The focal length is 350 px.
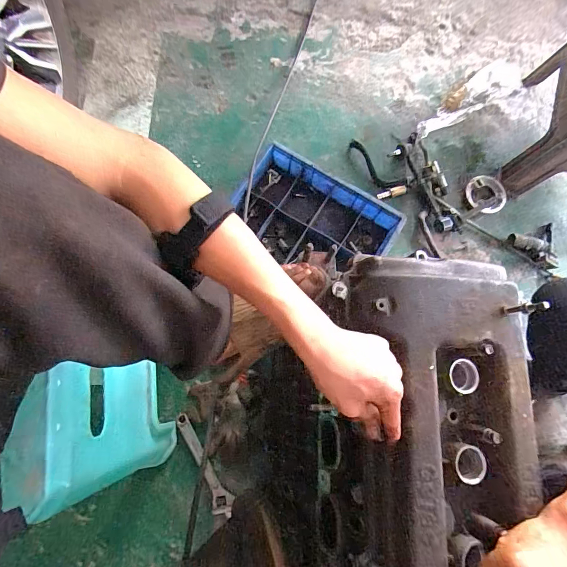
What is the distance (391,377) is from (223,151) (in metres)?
0.947

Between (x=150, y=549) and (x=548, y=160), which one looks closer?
(x=150, y=549)

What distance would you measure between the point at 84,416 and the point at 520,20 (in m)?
1.837

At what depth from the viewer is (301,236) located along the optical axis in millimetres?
995

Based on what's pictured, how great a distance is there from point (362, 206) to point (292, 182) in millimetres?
213

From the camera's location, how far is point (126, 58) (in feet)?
3.524

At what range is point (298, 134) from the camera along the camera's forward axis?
1080 mm

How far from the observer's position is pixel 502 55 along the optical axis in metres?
1.241

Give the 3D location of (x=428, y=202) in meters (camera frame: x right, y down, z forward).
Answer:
(0.439, -0.244, 1.064)

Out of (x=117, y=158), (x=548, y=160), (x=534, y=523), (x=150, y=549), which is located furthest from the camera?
(x=548, y=160)

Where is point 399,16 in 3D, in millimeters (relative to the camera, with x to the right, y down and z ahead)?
(414, -950, 1248)

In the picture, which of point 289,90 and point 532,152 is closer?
point 532,152

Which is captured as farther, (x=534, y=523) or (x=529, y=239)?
(x=529, y=239)

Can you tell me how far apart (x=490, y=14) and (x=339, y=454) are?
1599 mm

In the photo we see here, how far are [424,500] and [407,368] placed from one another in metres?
0.124

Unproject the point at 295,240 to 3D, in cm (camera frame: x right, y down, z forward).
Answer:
(3.4, -12.3, 101.1)

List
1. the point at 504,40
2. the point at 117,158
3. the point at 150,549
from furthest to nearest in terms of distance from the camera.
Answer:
the point at 504,40 → the point at 150,549 → the point at 117,158

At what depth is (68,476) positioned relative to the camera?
19.26 inches

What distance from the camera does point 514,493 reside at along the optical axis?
0.357m

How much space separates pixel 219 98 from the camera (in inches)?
43.02

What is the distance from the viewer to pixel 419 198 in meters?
1.067

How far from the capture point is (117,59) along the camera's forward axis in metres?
1.078

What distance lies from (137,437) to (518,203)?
3.935 feet
